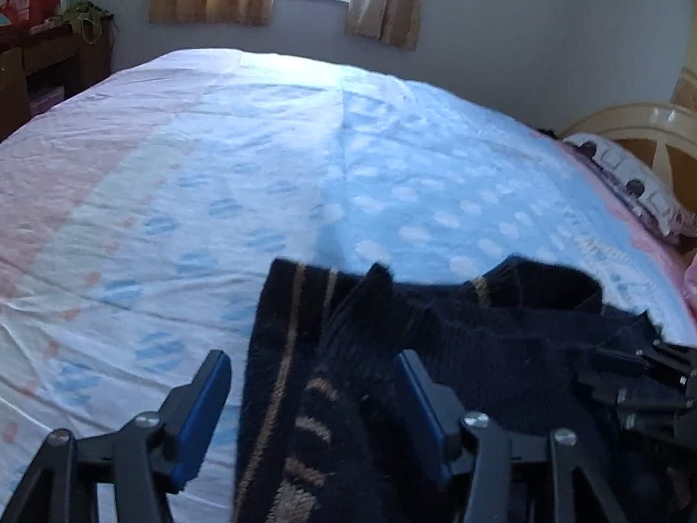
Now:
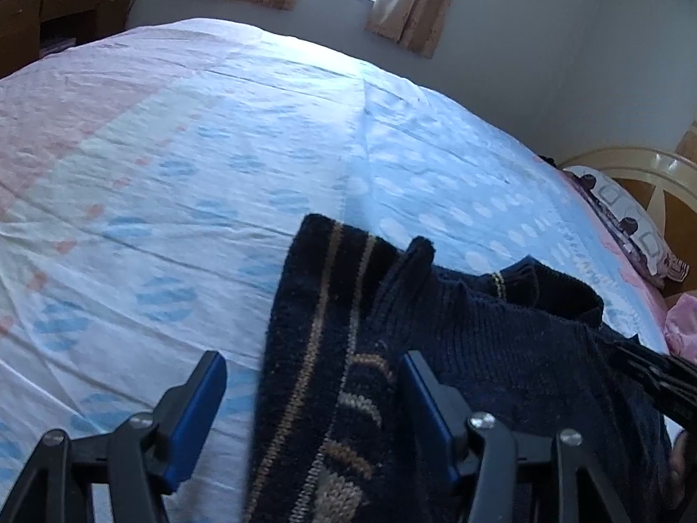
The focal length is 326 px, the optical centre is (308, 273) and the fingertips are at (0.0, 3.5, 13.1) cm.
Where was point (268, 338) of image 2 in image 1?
[245, 378]
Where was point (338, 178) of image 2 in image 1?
[313, 208]
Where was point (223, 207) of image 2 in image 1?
[204, 257]
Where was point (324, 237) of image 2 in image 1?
[288, 280]
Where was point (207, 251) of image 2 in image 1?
[192, 303]
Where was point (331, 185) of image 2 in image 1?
[307, 216]
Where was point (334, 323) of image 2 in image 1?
[301, 359]
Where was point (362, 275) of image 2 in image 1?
[326, 310]
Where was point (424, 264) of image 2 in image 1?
[379, 291]
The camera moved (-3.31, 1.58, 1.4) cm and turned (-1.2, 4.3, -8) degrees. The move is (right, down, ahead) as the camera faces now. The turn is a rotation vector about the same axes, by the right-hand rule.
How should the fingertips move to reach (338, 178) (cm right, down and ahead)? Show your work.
In image 1: (313, 208)
Lens distortion: small
Corrected for the turn = (313, 208) rotated by (1.2, -4.3, 8) degrees = (298, 200)
Disparity in x = 298 - 338 = -40 px
Pixels from centre = 298 - 308 = -10 px
Depth = (focal length * move right - pixels from centre * move ahead) / disparity = (326 * (-3.31) - (-10) * 1.4) / (-40) = (-1079.06 - (-14)) / (-40) = -1065.06 / (-40) = 26.6 cm
Right of the camera ~ 2.5 cm
Down from the camera ~ -7.9 cm
Offset = (right, down, depth) - fingertips = (2.5, -7.9, 26.6) - (0.0, 3.5, 13.1) = (2.5, -11.4, 13.5) cm
Is that point where the fingertips would close? no
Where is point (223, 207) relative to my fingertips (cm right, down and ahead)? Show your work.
In image 1: (204, 257)
Lens distortion: small
Corrected for the turn = (204, 257) rotated by (1.2, -4.3, 8) degrees = (180, 233)
Disparity in x = 180 - 223 = -43 px
Pixels from centre = 180 - 308 = -128 px
Depth = (focal length * move right - pixels from centre * move ahead) / disparity = (326 * (-3.31) - (-128) * 1.4) / (-43) = (-1079.06 - (-179.2)) / (-43) = -899.86 / (-43) = 20.9 cm
Right of the camera ~ -5.7 cm
Down from the camera ~ -4.4 cm
Offset = (right, down, depth) - fingertips = (-5.7, -4.4, 20.9) - (0.0, 3.5, 13.1) = (-5.7, -7.9, 7.8) cm
Is that point where the fingertips would close? no
